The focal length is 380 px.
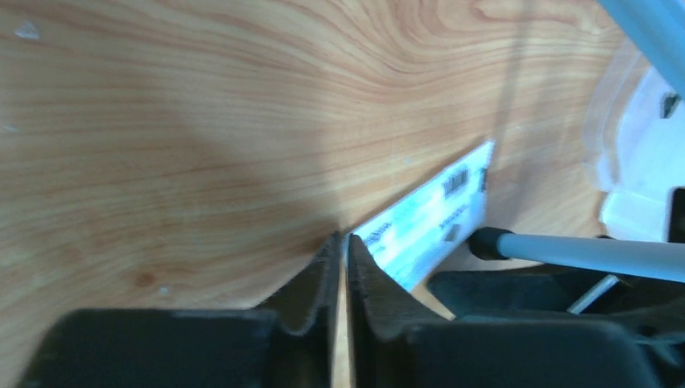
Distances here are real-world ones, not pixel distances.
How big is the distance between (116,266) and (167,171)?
2.9 cm

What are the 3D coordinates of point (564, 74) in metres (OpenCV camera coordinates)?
(0.136, -0.073, 0.230)

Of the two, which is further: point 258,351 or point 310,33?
point 310,33

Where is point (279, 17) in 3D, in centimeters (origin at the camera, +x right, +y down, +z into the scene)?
(-1.7, -4.8, 10.5)

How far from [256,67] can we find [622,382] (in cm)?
10.2

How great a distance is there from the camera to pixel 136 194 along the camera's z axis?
0.098 m

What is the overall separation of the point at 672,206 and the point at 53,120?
293 millimetres

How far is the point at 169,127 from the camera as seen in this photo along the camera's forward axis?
3.81 inches

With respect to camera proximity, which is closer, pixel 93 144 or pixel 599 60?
pixel 93 144

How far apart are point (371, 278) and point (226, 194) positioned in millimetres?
51

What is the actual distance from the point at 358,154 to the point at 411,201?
44mm

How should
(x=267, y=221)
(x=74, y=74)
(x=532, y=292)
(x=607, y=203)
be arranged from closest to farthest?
(x=74, y=74) < (x=267, y=221) < (x=532, y=292) < (x=607, y=203)

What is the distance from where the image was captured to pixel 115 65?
0.278 ft

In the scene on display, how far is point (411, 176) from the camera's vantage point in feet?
0.556

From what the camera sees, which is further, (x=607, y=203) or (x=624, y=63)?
(x=607, y=203)

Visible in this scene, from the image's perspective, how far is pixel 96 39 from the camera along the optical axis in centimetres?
8.1

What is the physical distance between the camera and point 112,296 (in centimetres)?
10.3

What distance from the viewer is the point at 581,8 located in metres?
0.212

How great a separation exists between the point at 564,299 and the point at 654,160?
0.262 m

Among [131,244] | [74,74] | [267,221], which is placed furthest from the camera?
[267,221]

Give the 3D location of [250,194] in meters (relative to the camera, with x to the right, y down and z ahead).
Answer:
(-0.029, 0.000, 0.119)

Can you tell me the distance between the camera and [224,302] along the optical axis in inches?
5.09

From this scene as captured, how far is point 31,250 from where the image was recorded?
8.7 cm
